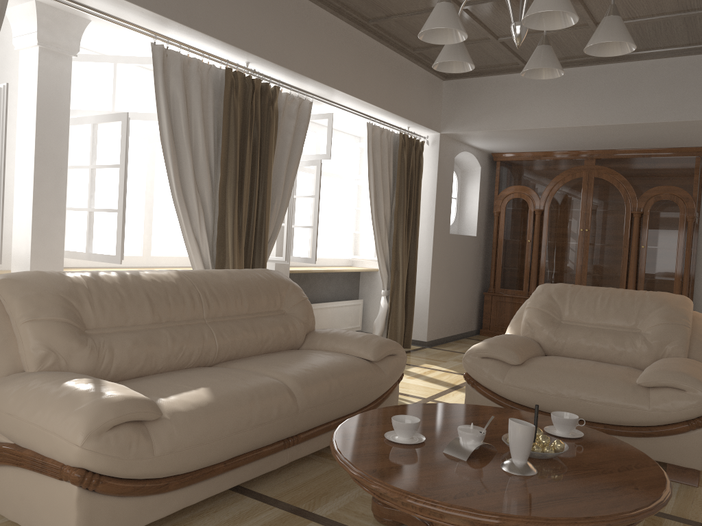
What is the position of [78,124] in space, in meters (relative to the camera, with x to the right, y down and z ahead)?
(-1.75, -0.89, 3.90)

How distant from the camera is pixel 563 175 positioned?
23.5 feet

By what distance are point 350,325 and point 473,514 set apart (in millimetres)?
5092

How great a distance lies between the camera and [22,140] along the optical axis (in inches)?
137

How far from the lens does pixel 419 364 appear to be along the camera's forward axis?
18.4ft

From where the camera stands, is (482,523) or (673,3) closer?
(482,523)

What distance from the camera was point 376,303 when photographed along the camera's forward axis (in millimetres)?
6908

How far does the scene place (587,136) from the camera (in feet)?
20.3

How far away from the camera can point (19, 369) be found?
2303 millimetres

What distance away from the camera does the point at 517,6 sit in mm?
4484

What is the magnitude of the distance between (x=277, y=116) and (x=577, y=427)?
3.01 metres

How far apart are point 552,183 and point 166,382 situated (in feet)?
19.3

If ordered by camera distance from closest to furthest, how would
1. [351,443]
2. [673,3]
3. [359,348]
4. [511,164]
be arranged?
[351,443], [359,348], [673,3], [511,164]

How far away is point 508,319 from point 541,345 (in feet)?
12.1

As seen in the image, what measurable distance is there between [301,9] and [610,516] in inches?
153

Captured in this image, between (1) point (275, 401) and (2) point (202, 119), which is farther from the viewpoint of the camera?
(2) point (202, 119)

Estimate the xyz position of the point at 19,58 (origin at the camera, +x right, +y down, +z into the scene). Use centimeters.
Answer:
(-190, -118, 349)

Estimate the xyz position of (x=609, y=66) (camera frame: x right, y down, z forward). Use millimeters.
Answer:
(2363, -1800, 5552)

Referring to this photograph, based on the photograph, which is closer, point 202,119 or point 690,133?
point 202,119

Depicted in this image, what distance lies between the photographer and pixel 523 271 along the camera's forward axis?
744cm

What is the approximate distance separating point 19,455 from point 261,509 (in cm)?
93

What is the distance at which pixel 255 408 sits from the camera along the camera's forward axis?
2.48m

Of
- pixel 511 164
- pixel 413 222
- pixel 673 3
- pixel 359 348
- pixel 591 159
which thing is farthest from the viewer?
pixel 511 164
